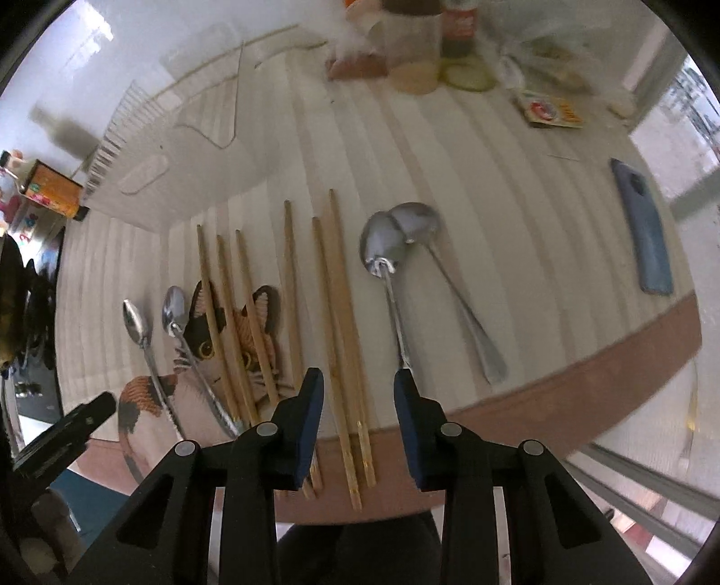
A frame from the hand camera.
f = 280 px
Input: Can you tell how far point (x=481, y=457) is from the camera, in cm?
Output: 6.2 centimetres
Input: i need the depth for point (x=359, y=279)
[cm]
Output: 20.5 centimetres
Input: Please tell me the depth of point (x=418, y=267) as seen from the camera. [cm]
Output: 20.1 centimetres
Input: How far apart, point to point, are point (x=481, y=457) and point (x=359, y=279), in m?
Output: 0.159 metres
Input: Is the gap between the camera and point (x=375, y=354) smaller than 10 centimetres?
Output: no
